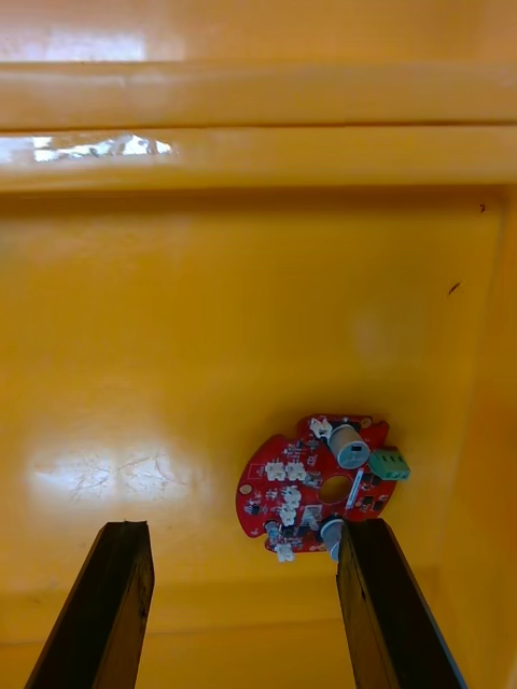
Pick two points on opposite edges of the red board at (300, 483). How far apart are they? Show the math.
Physical size ≈ 8.6 cm
Edge pixels: (239, 483), (395, 483)
Apparent size = 395 - 239 = 156 px
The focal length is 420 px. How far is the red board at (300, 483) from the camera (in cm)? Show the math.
Distance from the camera = focal length × physical size / apparent size = 420 × 8.6 / 156 = 23.2 cm
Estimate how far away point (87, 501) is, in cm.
22.8
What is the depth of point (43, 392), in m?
0.204
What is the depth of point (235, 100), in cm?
11.0
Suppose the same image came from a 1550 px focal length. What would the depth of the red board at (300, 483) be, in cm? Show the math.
Distance from the camera = focal length × physical size / apparent size = 1550 × 8.6 / 156 = 85.4 cm
